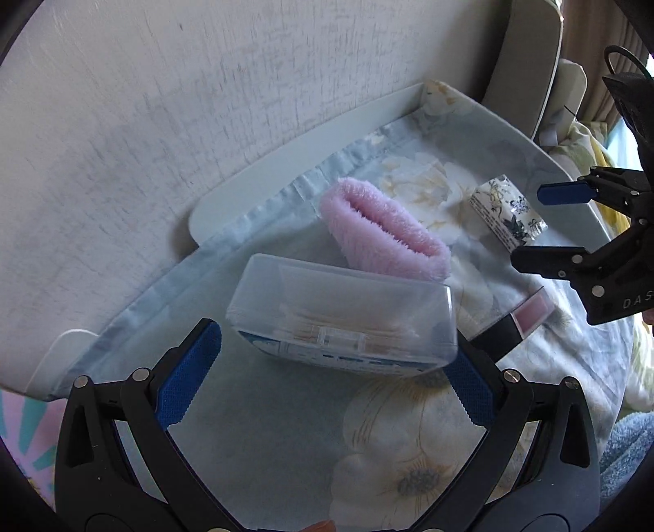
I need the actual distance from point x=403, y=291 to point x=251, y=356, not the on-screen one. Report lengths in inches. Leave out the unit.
4
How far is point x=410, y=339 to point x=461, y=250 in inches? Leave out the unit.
5
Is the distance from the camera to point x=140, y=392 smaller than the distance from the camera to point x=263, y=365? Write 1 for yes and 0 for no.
1
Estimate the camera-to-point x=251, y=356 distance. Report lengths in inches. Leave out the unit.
5
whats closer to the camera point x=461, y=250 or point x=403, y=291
point x=403, y=291
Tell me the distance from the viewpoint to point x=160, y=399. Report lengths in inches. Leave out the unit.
2
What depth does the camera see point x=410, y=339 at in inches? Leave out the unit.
3
